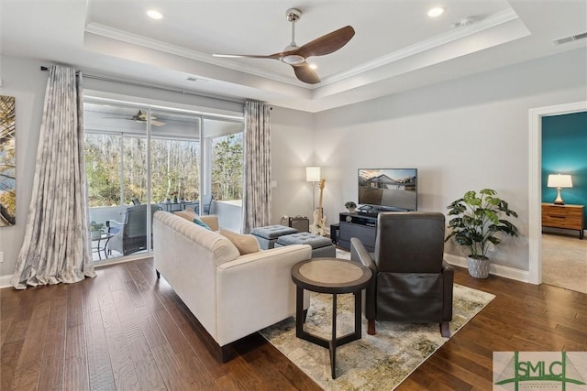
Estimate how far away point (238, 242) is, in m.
2.38
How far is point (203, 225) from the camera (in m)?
3.23
